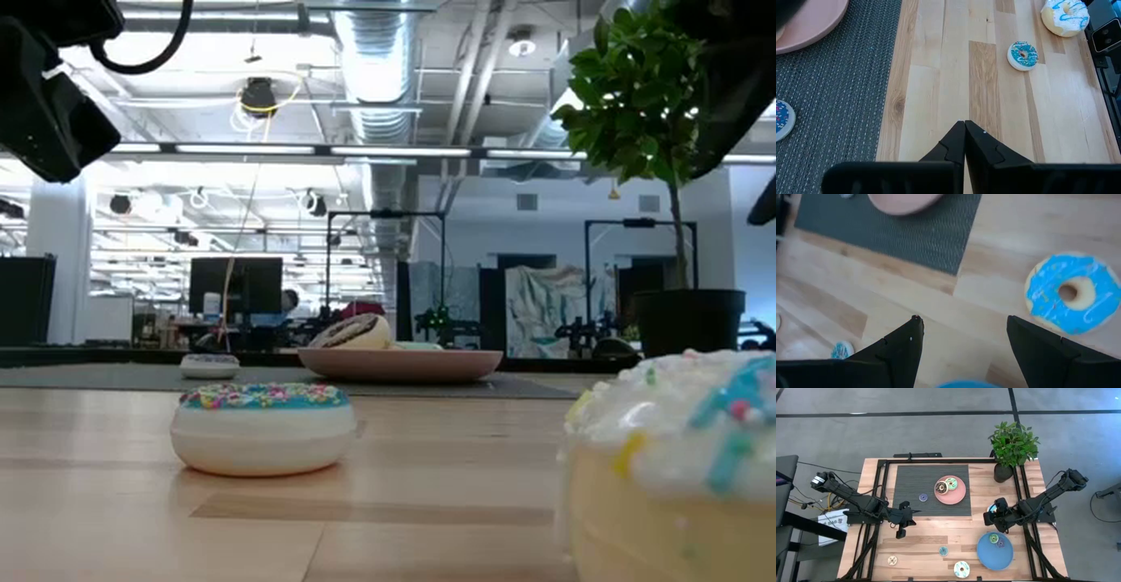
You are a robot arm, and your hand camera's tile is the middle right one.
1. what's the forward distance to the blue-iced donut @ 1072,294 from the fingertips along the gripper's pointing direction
Still 3.0 inches.
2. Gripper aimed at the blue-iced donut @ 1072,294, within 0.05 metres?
No.
